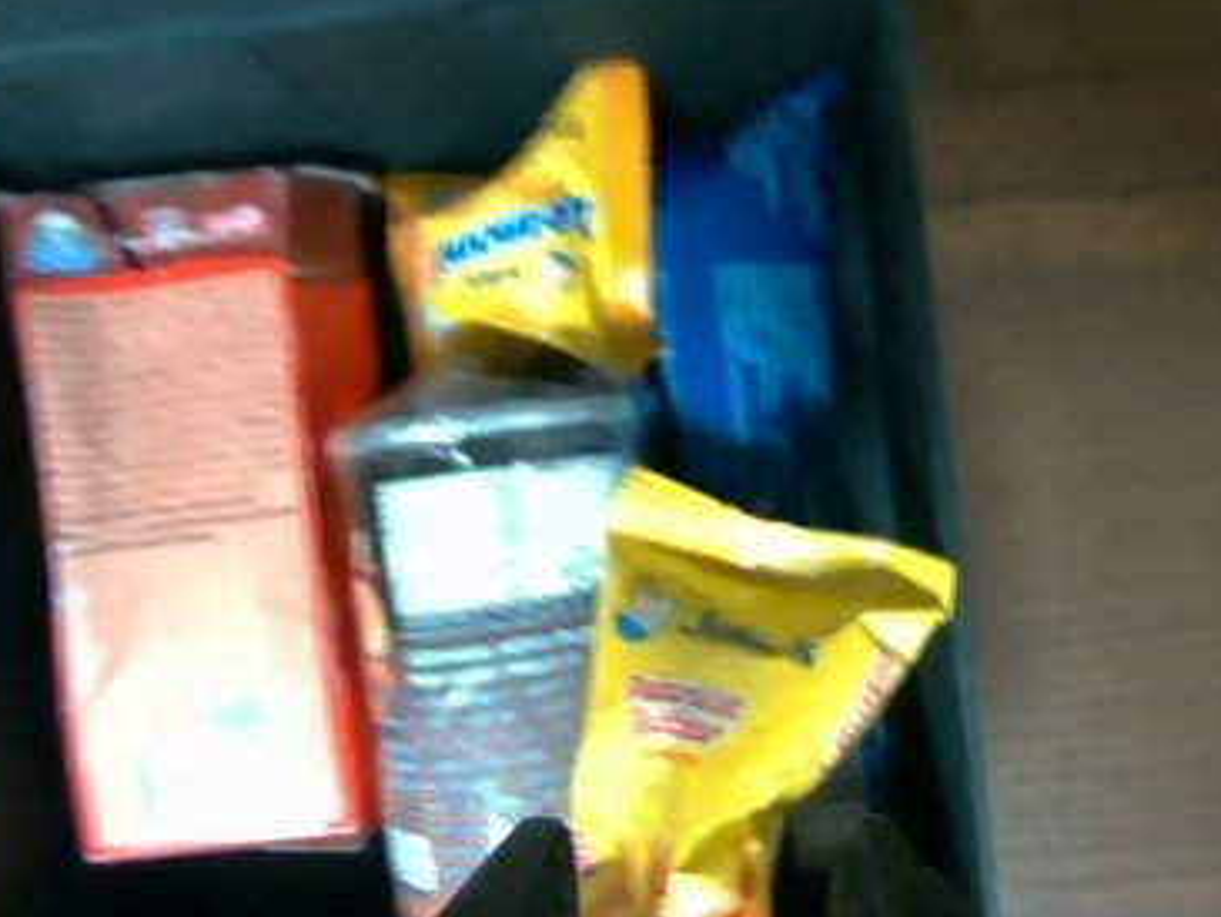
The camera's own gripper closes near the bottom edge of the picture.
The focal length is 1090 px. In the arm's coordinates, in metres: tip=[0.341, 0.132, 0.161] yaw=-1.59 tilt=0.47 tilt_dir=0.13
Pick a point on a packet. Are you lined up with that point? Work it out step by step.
Packet: at (737, 691)
Spot straight below the gripper: (731, 727)
Offset right in the image ≈ 0.001 m
Offset up in the image ≈ 0.006 m
Image right, in the arm's axes = (cos(yaw), sin(yaw)) = (cos(-1.59), sin(-1.59)) = (-0.019, -1.000)
Image up, in the arm's axes = (-sin(yaw), cos(yaw)) = (1.000, -0.019)
Move = offset right × image right + offset up × image up = 0.001 × (-0.019, -1.000) + 0.006 × (1.000, -0.019) = (0.006, -0.001) m
Target = tip + move = (0.341, 0.132) + (0.006, -0.001) = (0.347, 0.131) m
Length of the move = √(0.006² + (-0.001)²) = 0.006 m
Lined up (within 0.02 m)? 0.006 < 0.02, so yes
